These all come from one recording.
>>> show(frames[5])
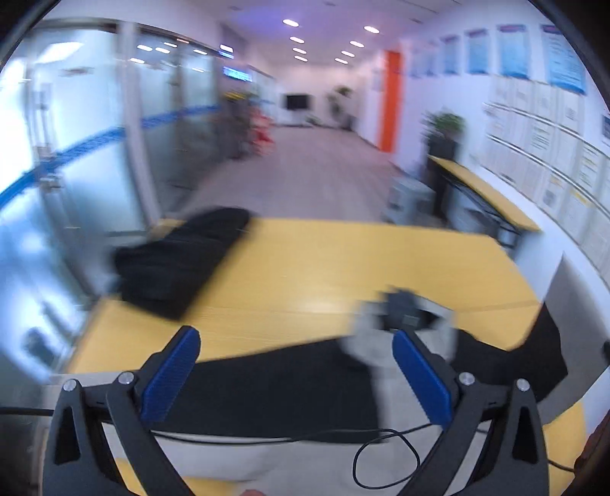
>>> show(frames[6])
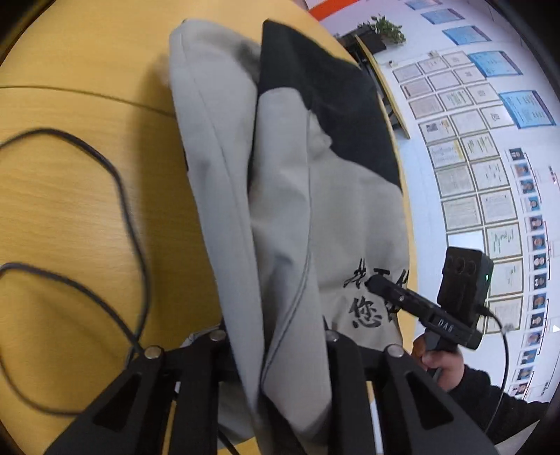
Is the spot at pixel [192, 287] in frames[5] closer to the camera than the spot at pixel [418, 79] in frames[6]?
Yes

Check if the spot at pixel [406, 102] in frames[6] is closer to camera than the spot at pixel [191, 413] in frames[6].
No

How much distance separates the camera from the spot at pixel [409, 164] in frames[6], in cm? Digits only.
150.0

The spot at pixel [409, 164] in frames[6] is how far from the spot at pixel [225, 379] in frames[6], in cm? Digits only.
199.4

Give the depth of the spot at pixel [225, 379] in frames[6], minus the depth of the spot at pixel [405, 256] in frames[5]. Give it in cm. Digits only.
-60.3

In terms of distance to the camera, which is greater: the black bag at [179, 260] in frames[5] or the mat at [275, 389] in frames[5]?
black bag

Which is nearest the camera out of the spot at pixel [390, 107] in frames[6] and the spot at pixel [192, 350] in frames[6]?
spot at pixel [192, 350] in frames[6]

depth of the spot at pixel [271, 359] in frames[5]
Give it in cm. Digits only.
40.1

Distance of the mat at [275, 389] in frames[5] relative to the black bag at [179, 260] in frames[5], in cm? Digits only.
35.5

